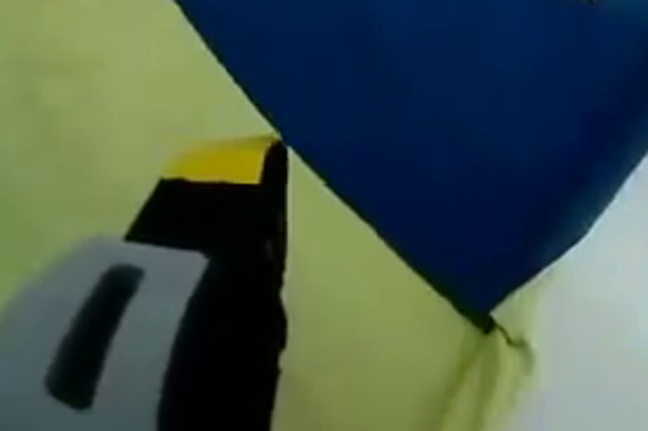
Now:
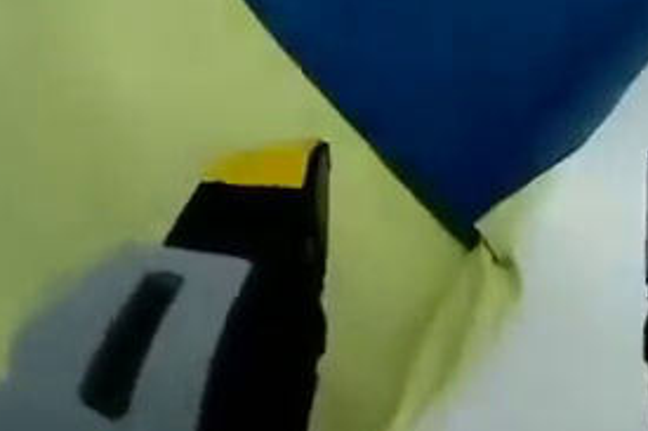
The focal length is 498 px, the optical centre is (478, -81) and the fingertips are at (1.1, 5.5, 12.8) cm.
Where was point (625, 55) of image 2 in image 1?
[625, 145]
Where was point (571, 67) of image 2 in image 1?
[573, 162]
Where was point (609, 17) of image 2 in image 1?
[609, 108]
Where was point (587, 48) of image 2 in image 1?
[589, 141]
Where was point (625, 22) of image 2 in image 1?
[625, 112]
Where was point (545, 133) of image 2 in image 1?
[551, 226]
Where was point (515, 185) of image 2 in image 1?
[525, 276]
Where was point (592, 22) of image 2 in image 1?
[593, 115]
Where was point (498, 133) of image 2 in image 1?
[506, 228]
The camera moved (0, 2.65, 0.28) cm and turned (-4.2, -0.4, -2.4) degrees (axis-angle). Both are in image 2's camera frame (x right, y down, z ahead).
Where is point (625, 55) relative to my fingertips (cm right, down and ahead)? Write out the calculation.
In image 1: (625, 145)
Lens distortion: too large to triangulate
Estimated depth: about 18.0 cm
Right of the camera: about 5.6 cm
Down from the camera: about 5.2 cm
From the fingertips = (right, down, depth) - fingertips = (5.6, 5.2, 18.0) - (1.1, 5.5, 12.8) = (4.5, -0.3, 5.2) cm
Between the fingers? no
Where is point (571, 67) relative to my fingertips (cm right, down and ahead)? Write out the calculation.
In image 1: (573, 162)
Lens distortion: too large to triangulate
Estimated depth: about 17.7 cm
Right of the camera: about 3.5 cm
Down from the camera: about 5.5 cm
From the fingertips = (right, down, depth) - fingertips = (3.5, 5.5, 17.7) - (1.1, 5.5, 12.8) = (2.4, 0.0, 4.9) cm
Between the fingers? no
